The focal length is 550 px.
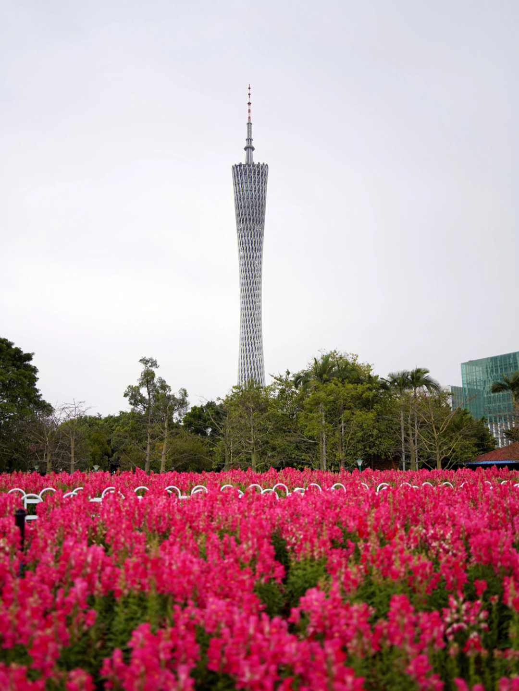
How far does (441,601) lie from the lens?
13.9 ft

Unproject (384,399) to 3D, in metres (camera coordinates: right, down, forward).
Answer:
(8.83, 3.84, 39.28)

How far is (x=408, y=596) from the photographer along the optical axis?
417 cm

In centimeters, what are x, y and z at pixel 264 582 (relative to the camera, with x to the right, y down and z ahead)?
(4, 184, 430)

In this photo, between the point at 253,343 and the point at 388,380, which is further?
the point at 253,343

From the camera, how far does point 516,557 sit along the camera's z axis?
4.43 metres

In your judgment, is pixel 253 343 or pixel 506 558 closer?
pixel 506 558

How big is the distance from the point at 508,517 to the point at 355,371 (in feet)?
101

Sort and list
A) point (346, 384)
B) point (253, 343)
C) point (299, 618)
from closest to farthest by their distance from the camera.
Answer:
point (299, 618)
point (346, 384)
point (253, 343)

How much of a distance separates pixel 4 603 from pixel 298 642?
178 centimetres

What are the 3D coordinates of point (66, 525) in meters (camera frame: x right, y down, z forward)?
(-1.91, 1.77, 5.47)

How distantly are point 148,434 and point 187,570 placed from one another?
93.5ft

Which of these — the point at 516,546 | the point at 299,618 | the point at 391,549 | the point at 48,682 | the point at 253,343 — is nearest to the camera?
the point at 48,682

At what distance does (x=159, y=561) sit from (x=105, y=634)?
2.06ft

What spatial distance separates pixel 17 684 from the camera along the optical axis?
238cm

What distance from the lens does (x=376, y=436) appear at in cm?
3709

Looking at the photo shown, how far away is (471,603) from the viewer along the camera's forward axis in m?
3.95

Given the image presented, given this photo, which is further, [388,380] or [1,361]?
[388,380]

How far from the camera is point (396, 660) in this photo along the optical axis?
2936 millimetres

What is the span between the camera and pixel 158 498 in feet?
22.8

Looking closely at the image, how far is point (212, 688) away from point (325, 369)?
107ft

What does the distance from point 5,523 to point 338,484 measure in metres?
6.34

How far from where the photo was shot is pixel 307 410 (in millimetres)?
33156
